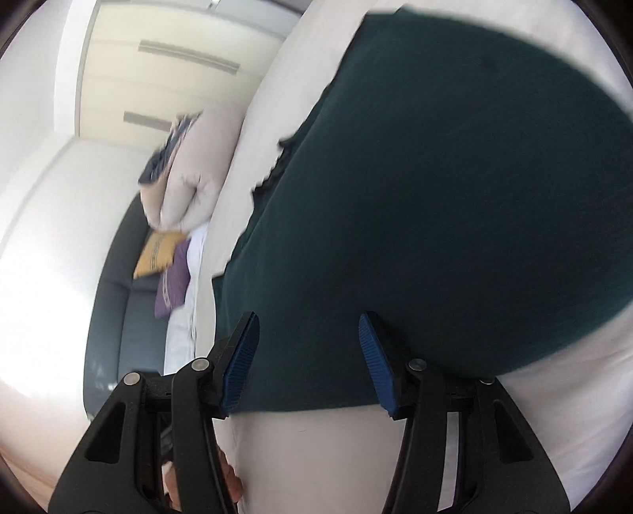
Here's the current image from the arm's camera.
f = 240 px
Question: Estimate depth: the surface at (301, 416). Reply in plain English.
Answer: Along the camera's viewing axis, the surface at (301, 416) is 16.6 cm out.

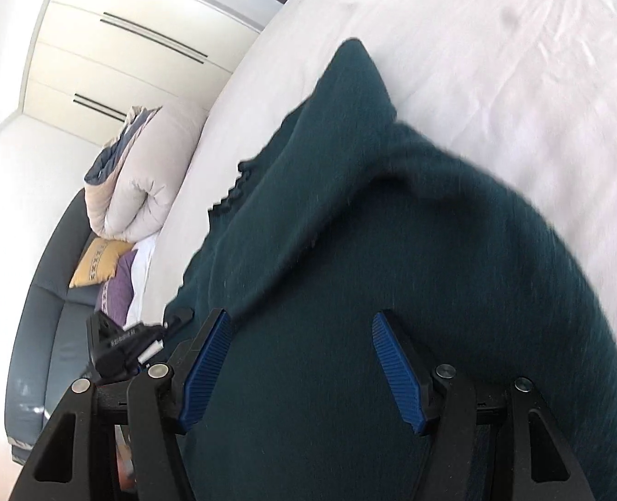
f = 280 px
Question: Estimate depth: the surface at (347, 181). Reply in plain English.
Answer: Along the camera's viewing axis, the surface at (347, 181) is 16.9 cm out.

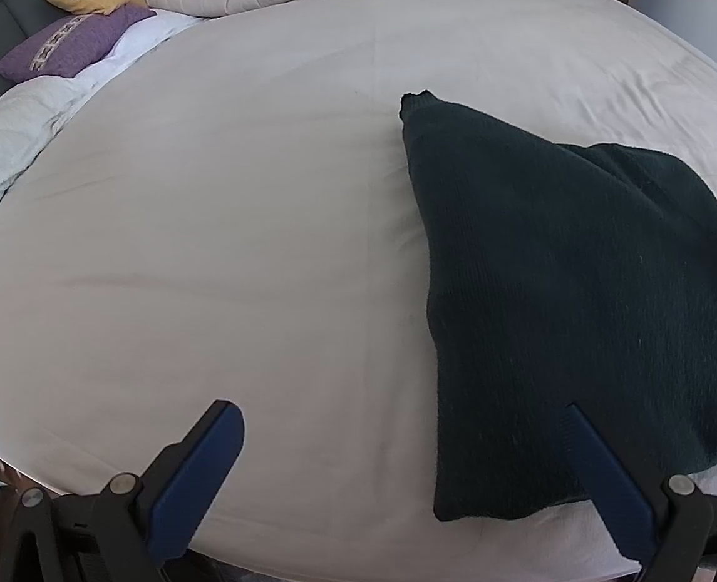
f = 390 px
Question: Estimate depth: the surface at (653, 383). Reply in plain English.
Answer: Along the camera's viewing axis, the surface at (653, 383) is 12.9 cm out.

